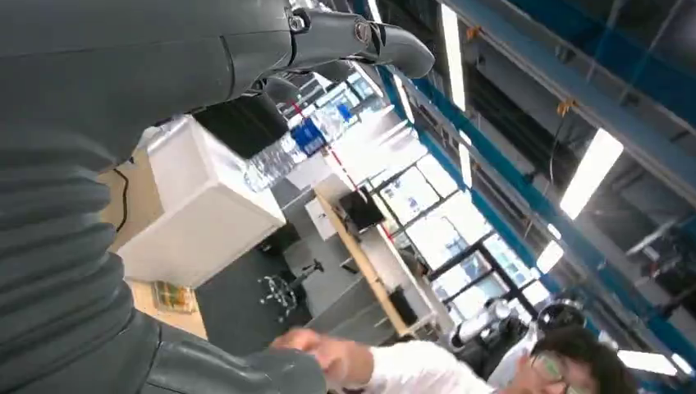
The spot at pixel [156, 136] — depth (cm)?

87.7 cm.

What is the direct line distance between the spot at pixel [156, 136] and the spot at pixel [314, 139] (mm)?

500 mm.

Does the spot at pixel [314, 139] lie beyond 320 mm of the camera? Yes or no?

Yes.

